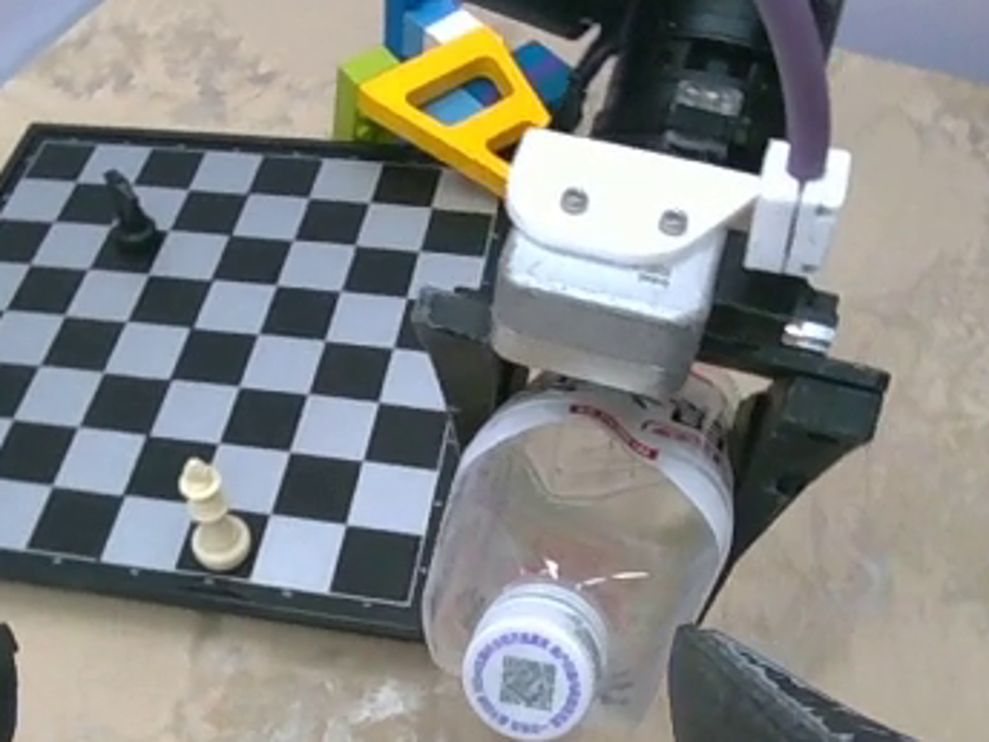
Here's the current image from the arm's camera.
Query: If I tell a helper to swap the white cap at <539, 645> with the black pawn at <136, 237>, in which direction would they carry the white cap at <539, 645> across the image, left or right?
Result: left
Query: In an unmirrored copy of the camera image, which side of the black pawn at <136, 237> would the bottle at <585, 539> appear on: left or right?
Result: right
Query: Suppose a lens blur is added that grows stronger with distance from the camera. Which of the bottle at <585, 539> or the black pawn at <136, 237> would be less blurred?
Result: the bottle
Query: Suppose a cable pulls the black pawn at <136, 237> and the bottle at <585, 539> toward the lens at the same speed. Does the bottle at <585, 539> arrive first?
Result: yes
